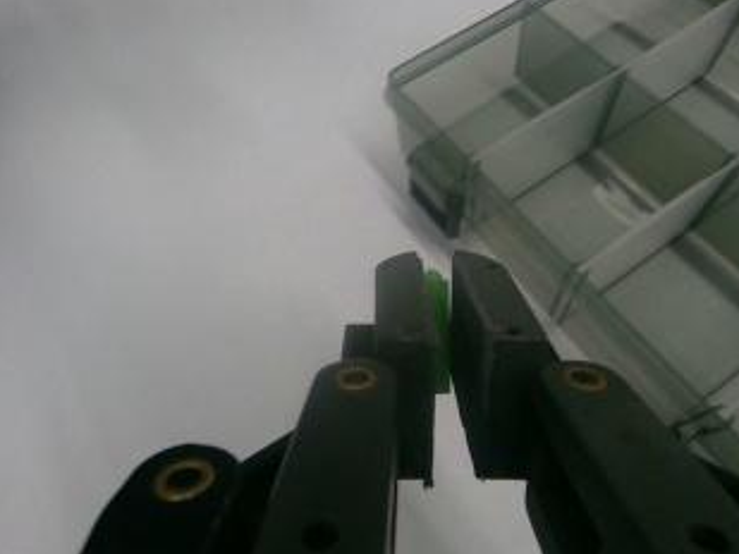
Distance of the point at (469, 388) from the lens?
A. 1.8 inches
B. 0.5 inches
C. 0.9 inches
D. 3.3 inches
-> D. 3.3 inches
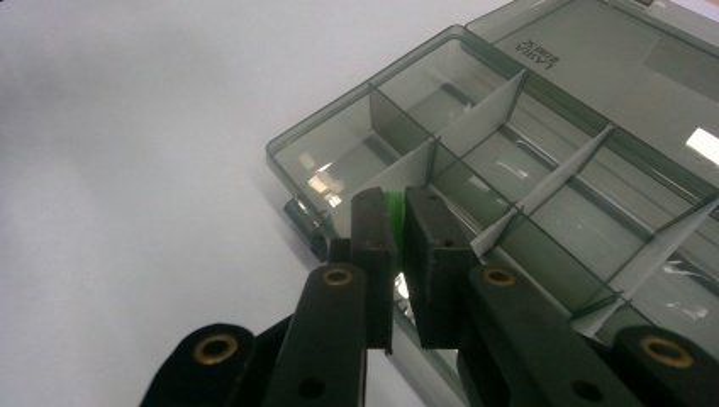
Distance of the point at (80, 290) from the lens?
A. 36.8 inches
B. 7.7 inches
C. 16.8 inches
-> B. 7.7 inches
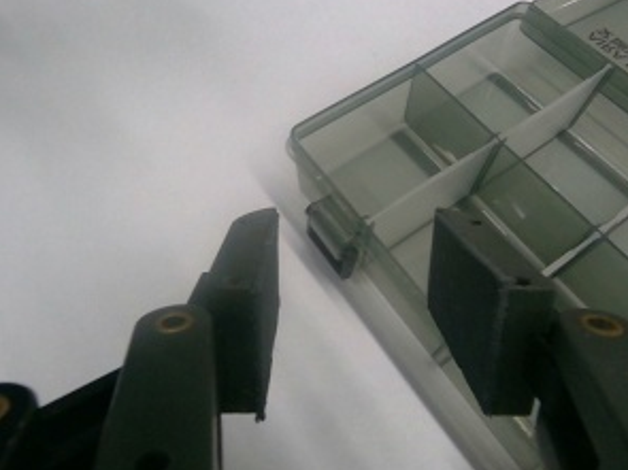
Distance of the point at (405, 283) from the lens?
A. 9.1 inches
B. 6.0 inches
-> B. 6.0 inches
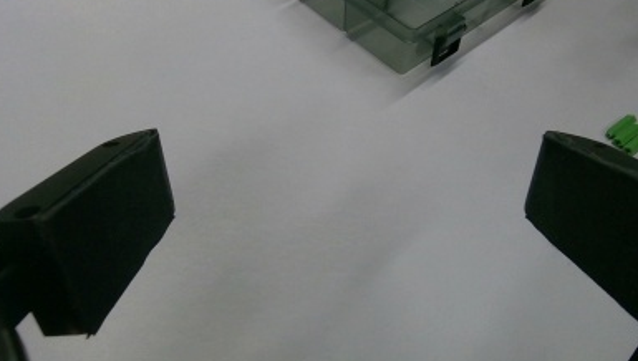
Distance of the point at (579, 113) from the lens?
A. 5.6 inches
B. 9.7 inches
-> B. 9.7 inches
